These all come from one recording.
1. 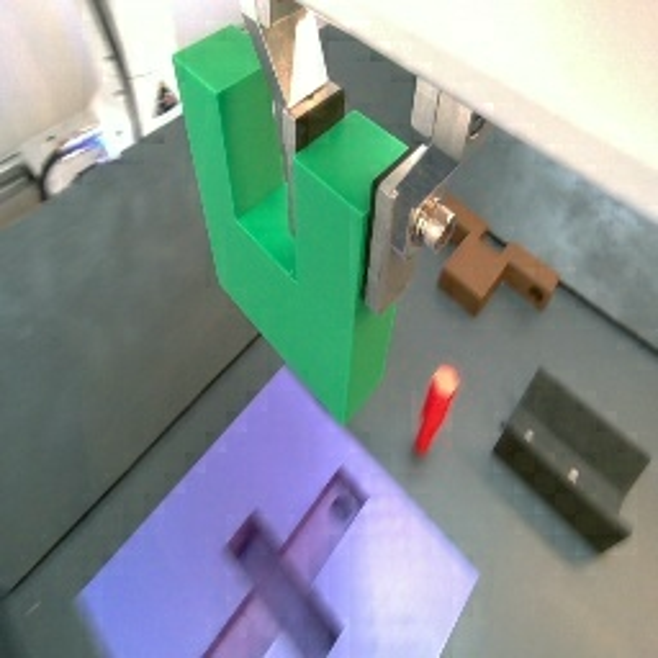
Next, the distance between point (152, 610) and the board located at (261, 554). Around 0.095 meters.
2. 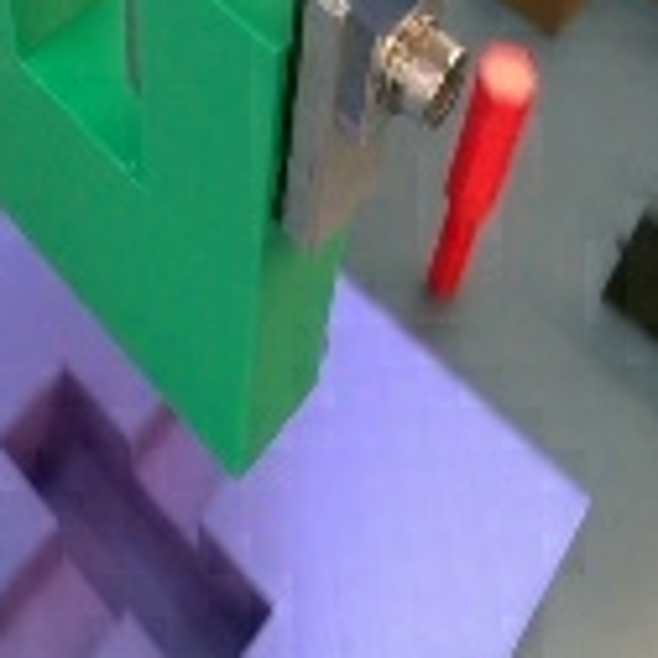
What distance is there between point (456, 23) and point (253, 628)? Around 0.313 meters.
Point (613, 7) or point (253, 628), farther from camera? Point (613, 7).
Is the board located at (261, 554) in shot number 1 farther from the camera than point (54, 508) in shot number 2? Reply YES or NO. YES.
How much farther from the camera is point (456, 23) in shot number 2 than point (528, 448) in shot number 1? 0.106 meters.
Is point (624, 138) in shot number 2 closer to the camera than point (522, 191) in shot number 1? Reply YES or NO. YES.
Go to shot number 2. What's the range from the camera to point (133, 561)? Around 0.308 meters.
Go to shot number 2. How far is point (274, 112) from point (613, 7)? Around 0.449 meters.
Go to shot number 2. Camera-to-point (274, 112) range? Around 0.127 meters.
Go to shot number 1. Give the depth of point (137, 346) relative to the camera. Around 0.416 meters.
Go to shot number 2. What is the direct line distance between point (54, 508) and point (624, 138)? Around 0.335 meters.
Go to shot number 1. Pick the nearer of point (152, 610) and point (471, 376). Point (152, 610).
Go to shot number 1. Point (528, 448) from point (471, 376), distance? Around 0.103 meters.
